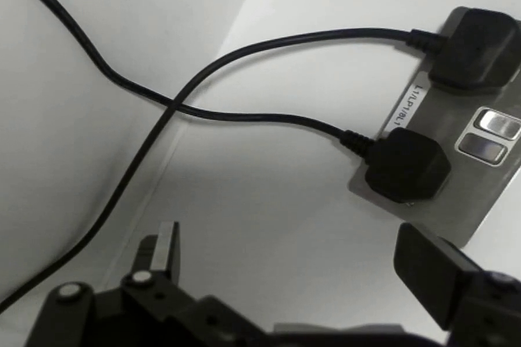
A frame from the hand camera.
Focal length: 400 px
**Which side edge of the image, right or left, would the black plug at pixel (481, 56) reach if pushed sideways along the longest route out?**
left

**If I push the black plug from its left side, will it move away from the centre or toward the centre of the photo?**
away from the centre

